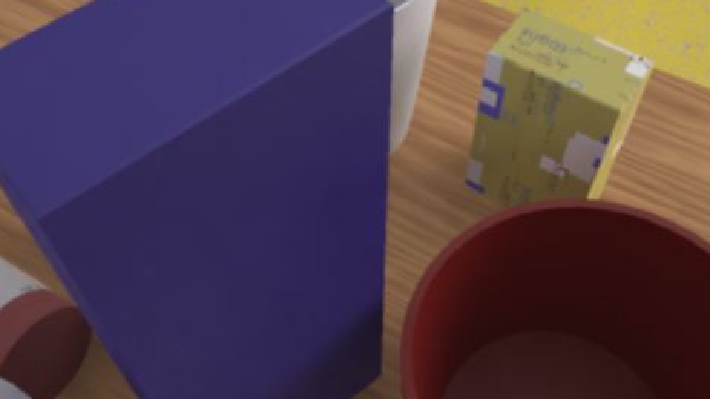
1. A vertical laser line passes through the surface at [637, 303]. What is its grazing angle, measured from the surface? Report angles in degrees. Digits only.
13
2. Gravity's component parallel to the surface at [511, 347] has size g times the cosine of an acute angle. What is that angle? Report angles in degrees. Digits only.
90
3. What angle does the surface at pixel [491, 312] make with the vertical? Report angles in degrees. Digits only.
15
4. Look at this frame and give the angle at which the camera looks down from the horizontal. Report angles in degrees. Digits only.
55
